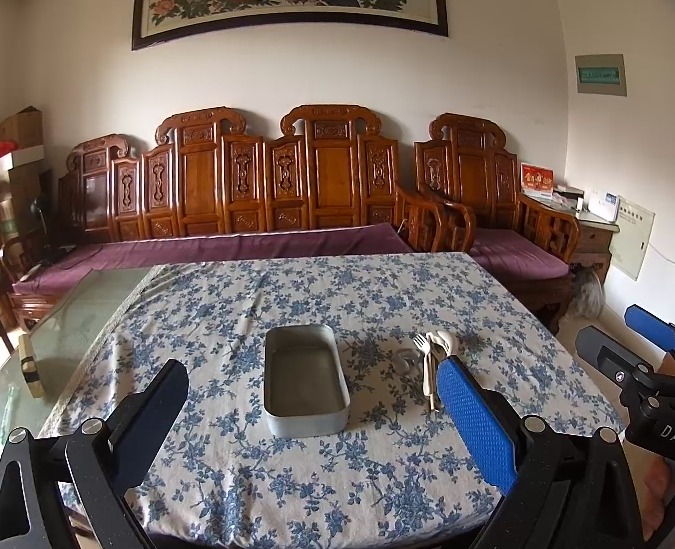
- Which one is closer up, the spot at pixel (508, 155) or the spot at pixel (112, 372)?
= spot at pixel (112, 372)
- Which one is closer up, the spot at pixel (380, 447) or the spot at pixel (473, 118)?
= spot at pixel (380, 447)
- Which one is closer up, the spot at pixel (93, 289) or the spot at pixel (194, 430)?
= spot at pixel (194, 430)
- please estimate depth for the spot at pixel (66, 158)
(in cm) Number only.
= 127.7
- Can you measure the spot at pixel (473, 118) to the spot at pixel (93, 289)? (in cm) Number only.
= 196.4
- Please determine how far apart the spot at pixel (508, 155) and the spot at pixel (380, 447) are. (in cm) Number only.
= 180.5
